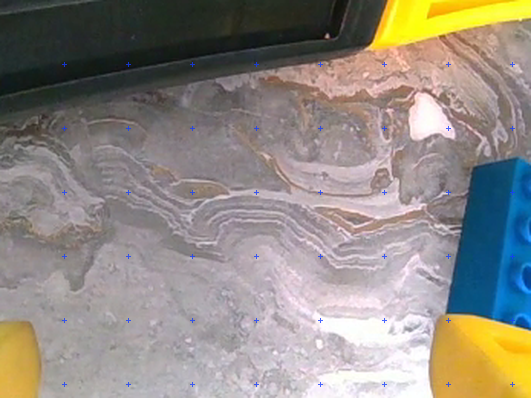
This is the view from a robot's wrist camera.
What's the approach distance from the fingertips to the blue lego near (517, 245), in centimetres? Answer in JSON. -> {"answer_cm": 8.9}
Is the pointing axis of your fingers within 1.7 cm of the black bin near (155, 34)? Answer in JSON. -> {"answer": false}
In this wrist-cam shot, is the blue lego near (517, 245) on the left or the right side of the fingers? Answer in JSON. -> {"answer": "right"}
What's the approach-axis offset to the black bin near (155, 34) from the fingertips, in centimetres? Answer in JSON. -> {"answer_cm": 5.4}
